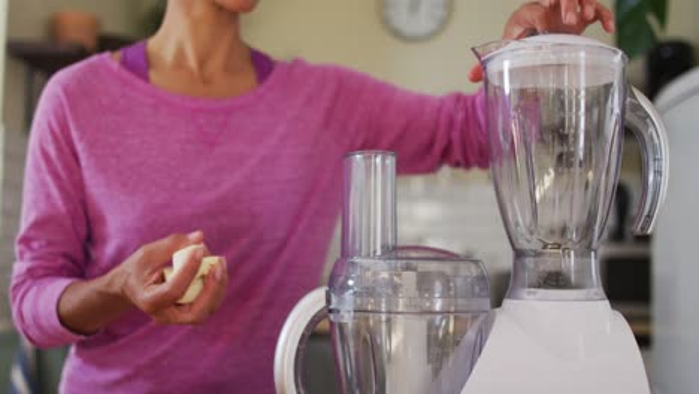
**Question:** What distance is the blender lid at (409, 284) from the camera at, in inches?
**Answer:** Roughly 44.8 in.

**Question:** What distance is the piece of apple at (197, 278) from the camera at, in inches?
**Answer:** Roughly 47.5 in.

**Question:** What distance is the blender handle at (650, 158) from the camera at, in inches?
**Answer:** Roughly 46.0 in.

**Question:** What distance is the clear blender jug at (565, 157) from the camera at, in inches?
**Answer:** Roughly 46.5 in.

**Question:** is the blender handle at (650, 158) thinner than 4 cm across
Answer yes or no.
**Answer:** Yes.

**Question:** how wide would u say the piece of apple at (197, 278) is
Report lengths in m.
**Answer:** It's about 0.042 m across.

